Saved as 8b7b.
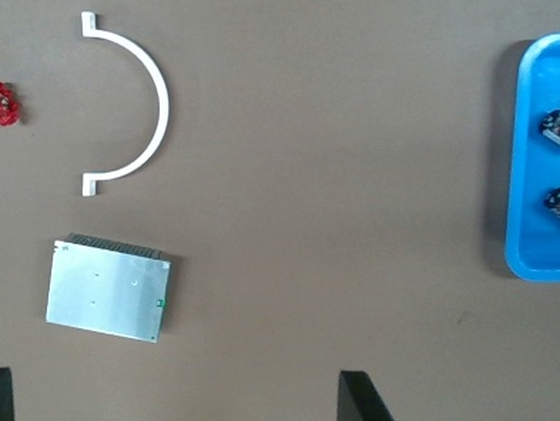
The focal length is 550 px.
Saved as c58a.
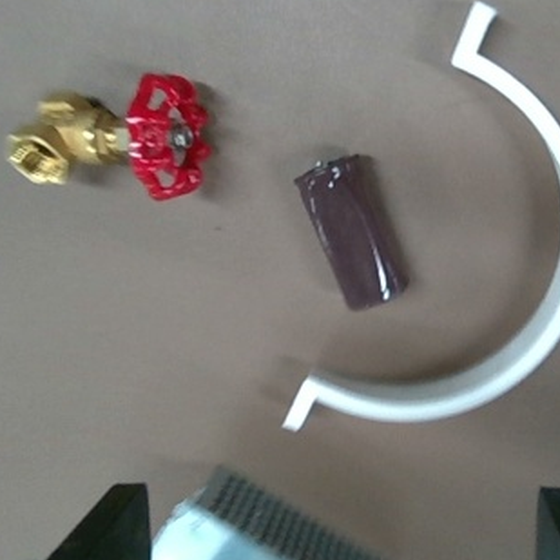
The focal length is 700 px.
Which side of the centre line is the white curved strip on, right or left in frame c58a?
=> Right.
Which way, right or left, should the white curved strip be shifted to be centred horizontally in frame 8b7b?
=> Right.
